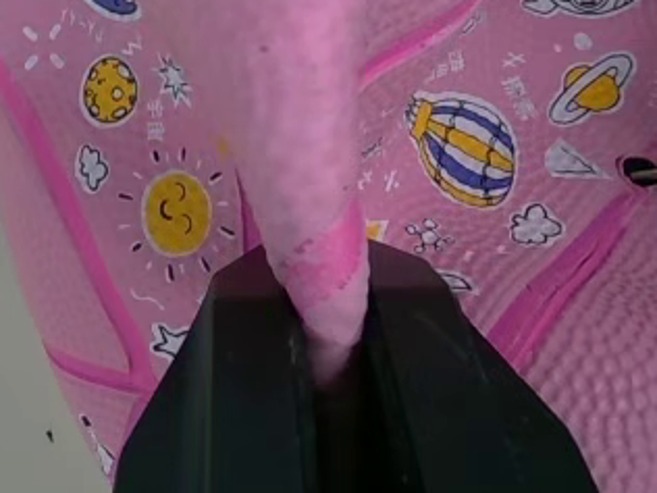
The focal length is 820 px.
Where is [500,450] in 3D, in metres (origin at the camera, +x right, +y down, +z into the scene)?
(0.013, 0.016, 0.066)

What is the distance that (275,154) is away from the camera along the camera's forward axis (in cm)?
7.0

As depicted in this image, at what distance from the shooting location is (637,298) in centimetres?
12.2

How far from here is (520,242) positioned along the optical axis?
0.132 m

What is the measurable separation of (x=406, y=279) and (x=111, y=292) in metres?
0.062

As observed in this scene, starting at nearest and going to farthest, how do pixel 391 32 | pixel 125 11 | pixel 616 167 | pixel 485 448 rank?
pixel 485 448
pixel 391 32
pixel 125 11
pixel 616 167

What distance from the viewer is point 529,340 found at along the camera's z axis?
0.117 metres

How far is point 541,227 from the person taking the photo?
0.134 metres

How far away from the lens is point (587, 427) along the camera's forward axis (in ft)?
0.358

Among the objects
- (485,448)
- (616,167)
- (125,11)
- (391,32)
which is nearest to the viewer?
(485,448)

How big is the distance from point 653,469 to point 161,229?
7.2 centimetres

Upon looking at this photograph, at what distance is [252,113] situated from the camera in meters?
0.070

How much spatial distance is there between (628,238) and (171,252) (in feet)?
0.233

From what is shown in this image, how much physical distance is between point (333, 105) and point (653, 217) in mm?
83

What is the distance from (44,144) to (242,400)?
80 millimetres

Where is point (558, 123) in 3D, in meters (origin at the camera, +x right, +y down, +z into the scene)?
(0.040, -0.022, 0.146)

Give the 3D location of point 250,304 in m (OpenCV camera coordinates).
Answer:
(-0.007, 0.005, 0.074)

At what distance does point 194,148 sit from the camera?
0.373 feet

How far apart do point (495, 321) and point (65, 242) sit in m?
0.068

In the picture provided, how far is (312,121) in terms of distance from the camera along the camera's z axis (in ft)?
0.228

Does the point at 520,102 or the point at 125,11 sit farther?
the point at 520,102

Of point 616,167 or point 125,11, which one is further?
point 616,167

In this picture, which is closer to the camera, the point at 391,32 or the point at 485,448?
the point at 485,448
